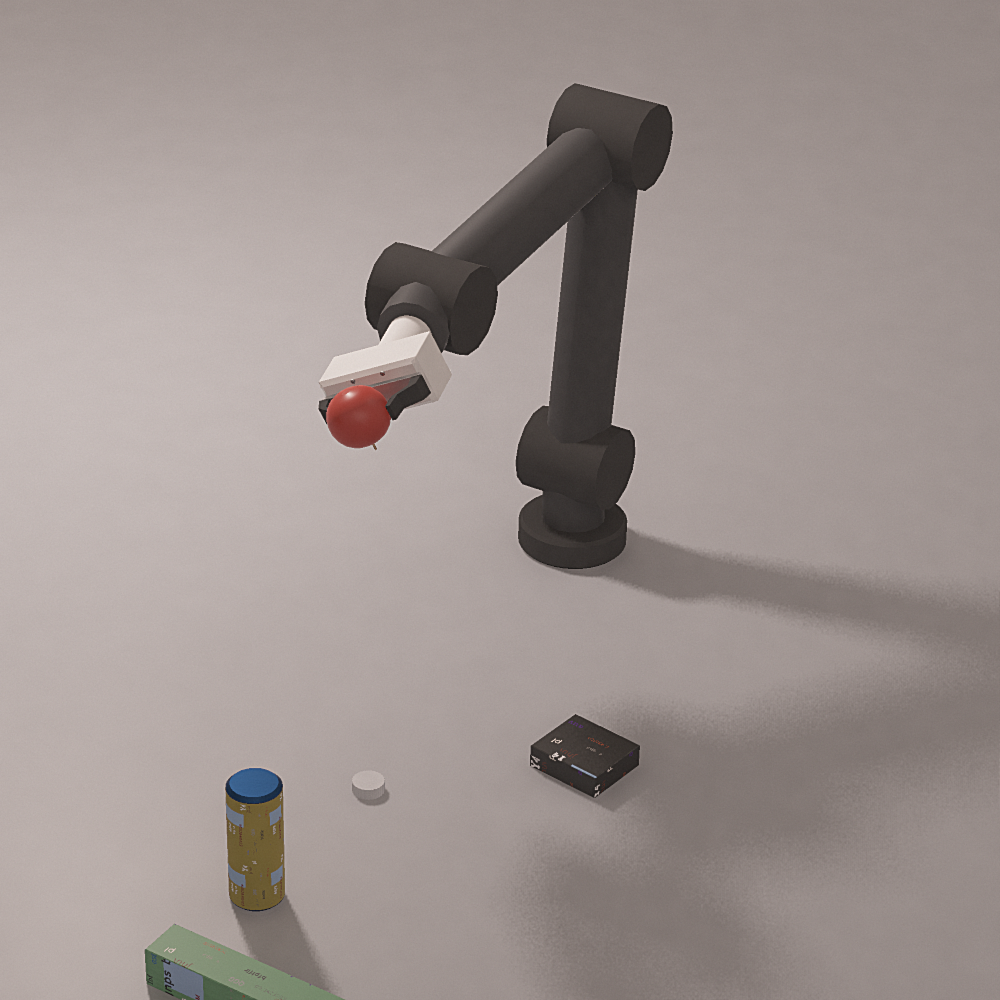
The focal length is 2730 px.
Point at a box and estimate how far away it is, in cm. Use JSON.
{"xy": [584, 755], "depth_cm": 275.0}
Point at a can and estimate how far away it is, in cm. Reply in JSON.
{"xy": [255, 839], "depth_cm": 252.1}
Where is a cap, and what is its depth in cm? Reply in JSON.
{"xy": [368, 785], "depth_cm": 272.2}
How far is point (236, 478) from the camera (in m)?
3.255
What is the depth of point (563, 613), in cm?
302.0
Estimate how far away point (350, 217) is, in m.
3.888
